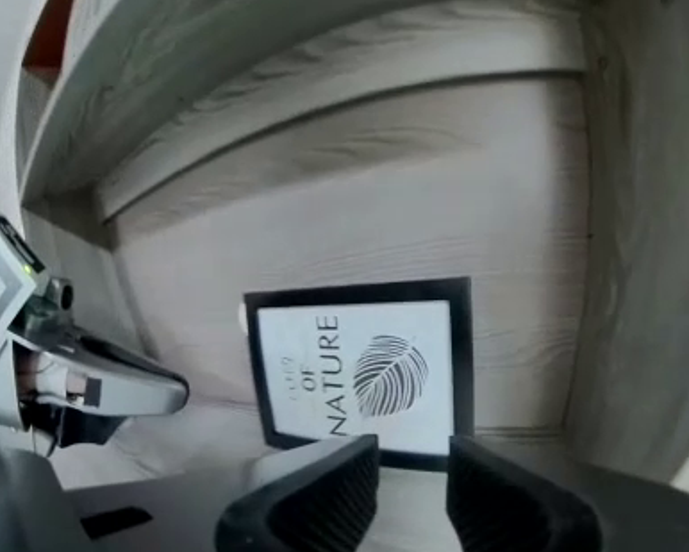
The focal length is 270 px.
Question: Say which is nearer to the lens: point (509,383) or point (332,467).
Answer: point (332,467)

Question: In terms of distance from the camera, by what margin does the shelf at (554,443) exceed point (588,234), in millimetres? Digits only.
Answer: 24

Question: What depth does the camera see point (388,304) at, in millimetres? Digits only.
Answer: 205

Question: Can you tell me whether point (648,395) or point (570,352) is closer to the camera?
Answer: point (648,395)

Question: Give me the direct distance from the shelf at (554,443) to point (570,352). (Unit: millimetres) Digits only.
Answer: 87

